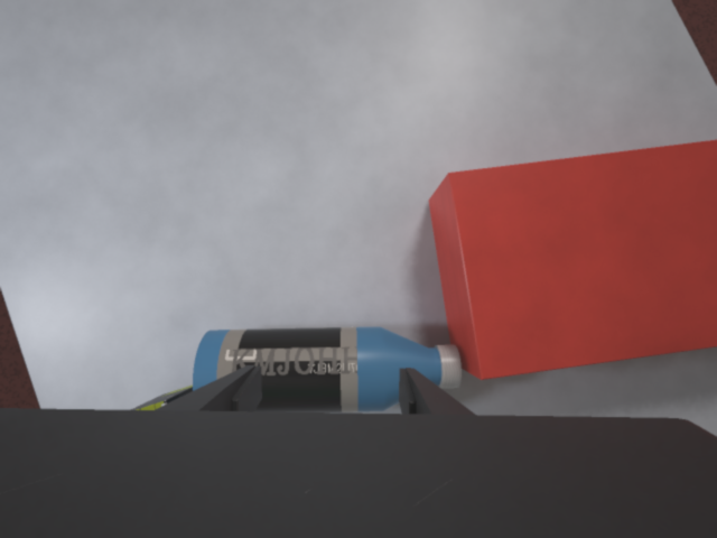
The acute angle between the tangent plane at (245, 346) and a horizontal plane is 41 deg.
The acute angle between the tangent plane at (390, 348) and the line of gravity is 46 deg.
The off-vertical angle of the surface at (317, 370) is 82 deg.
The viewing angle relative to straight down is 6 deg.
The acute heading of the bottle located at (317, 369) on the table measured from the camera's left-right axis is 1 deg.
